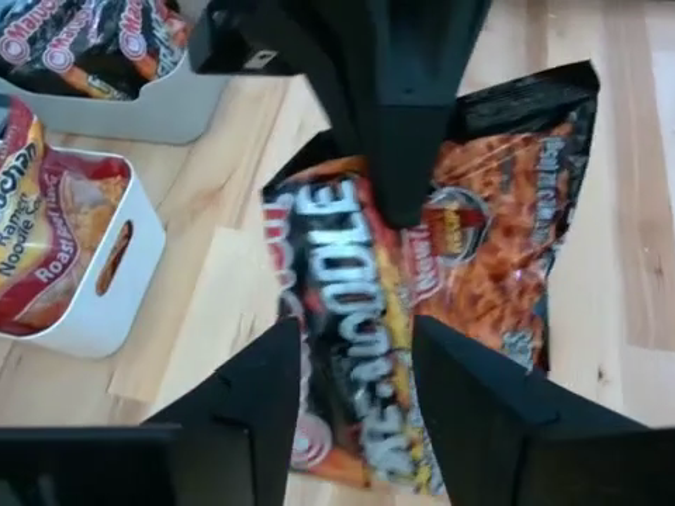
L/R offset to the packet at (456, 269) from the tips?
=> Right by 1.3 inches
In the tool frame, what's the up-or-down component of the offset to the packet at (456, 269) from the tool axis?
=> Up by 0.2 inches
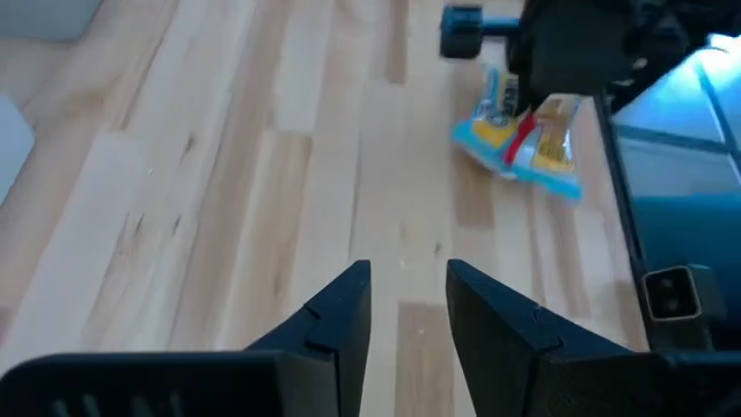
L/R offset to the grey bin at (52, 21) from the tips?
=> Left by 11.4 inches
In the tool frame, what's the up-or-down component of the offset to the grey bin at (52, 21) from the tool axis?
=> Up by 4.0 inches
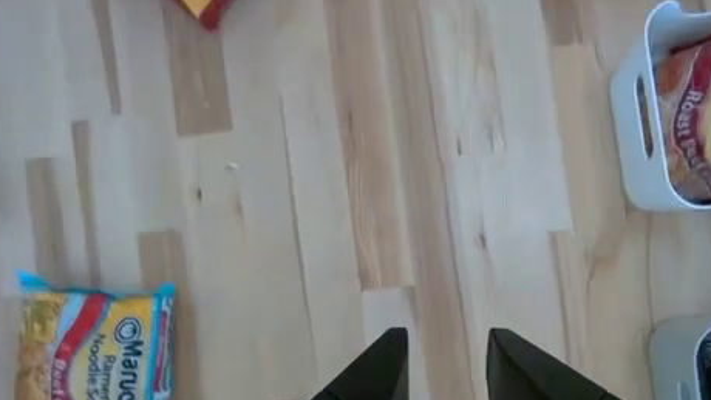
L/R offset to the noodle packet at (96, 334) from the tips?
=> Left by 9.5 inches
